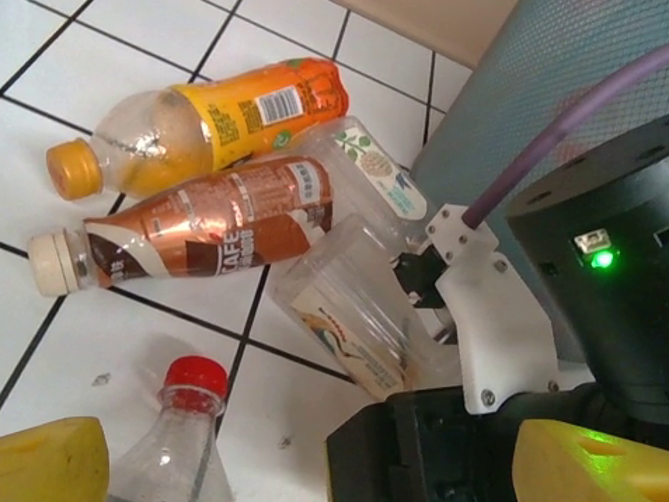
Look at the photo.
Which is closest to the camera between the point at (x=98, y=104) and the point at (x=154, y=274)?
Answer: point at (x=154, y=274)
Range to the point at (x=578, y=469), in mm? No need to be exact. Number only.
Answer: 76
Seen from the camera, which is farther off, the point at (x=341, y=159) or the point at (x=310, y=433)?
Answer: point at (x=341, y=159)
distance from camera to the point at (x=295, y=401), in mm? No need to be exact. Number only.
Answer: 306
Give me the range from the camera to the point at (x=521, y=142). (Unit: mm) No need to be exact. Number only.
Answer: 307
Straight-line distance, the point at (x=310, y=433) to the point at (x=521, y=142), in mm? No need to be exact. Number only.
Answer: 195
